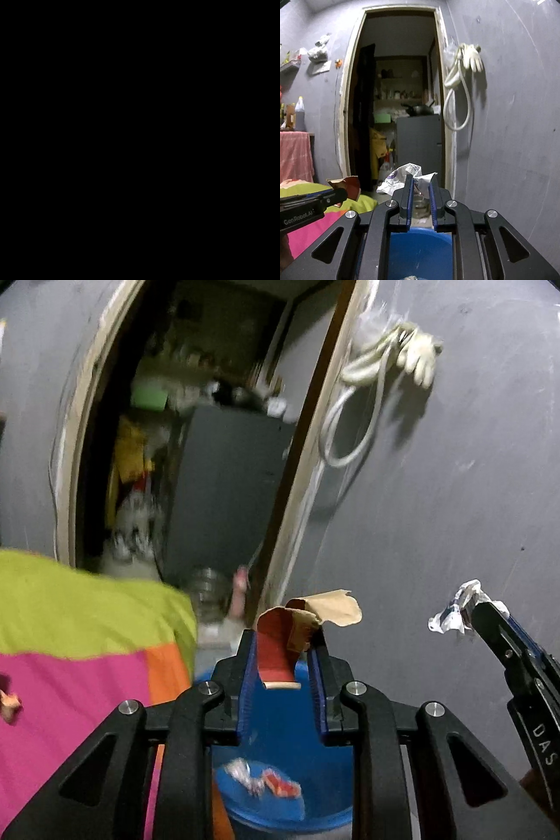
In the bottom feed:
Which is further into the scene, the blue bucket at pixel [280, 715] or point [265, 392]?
Point [265, 392].
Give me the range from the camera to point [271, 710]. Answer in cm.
38.9 cm.
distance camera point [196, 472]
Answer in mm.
973 mm.
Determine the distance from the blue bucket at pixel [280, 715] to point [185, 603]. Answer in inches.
10.1 in.
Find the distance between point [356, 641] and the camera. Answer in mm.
736 mm.
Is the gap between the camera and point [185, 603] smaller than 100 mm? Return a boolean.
False
